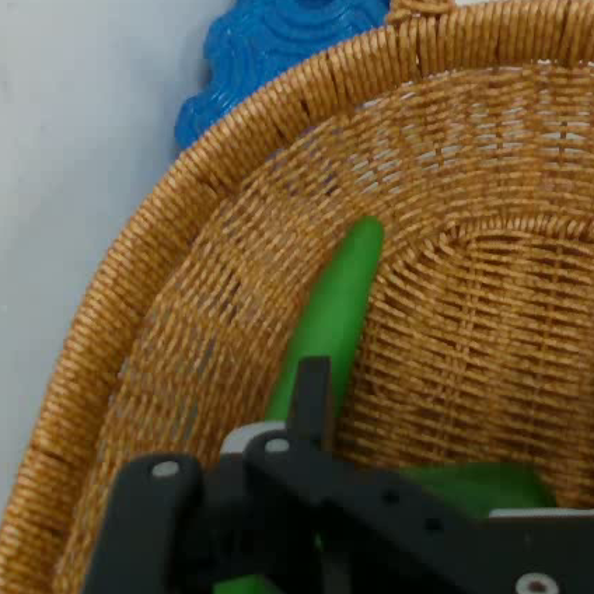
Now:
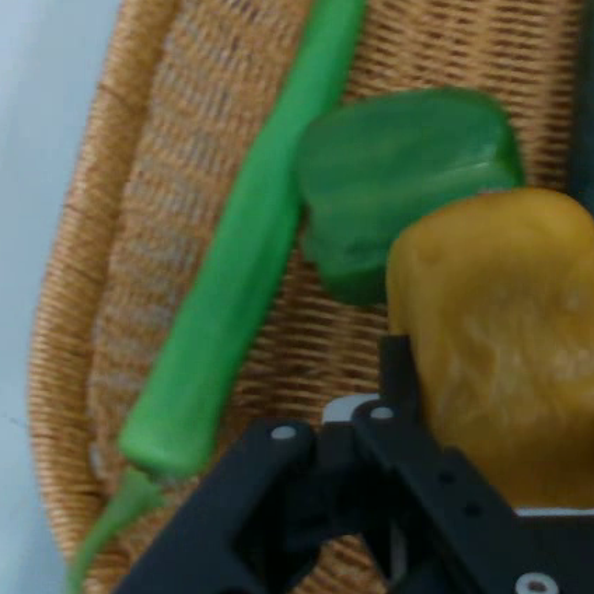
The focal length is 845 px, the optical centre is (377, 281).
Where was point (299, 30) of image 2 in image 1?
[287, 328]
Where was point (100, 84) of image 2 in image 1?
[32, 434]
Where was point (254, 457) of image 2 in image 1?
on the gripper
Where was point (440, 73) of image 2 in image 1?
[455, 388]
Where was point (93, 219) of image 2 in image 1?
out of view
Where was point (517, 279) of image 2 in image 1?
out of view
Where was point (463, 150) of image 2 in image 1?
hidden
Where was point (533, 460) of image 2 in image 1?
out of view
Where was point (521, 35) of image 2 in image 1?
[553, 349]
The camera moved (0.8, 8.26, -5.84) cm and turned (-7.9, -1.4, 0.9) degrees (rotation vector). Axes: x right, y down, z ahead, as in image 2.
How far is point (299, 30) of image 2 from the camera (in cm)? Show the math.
In image 1: (287, 328)
Lens distortion: small
Corrected for the turn = (287, 328) rotated by (7.9, 1.4, -0.9) degrees = (308, 213)
Shift in y = 213 - 30 = 183 px
Pixels from centre = 213 - 281 = -68 px
Depth = (focal length · move down - pixels from centre · move ahead) / shift = (845 · 8.26 - (-68) · (-5.84)) / 183 = (6979.7 - 397.12) / 183 = 6582.58 / 183 = 36.0 cm
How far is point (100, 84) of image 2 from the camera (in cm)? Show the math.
In image 1: (32, 434)
Lens distortion: small
Corrected for the turn = (32, 434) rotated by (7.9, 1.4, -0.9) degrees = (62, 320)
Shift in y = 320 - 84 = 236 px
Pixels from centre = 320 - 281 = 39 px
Depth = (focal length · move down - pixels from centre · move ahead) / shift = (845 · 8.26 - 39 · (-5.84)) / 236 = (6979.7 - (-227.76)) / 236 = 7207.46 / 236 = 30.5 cm
